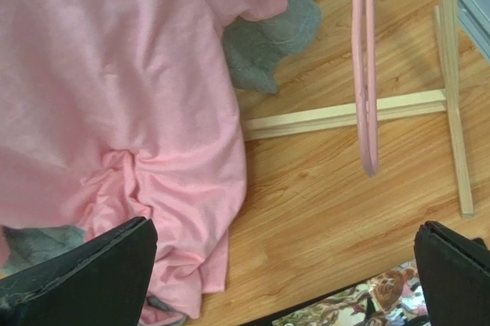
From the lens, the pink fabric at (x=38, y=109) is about 42.6 cm away.
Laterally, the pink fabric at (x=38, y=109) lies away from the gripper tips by 23.0 cm to the left.
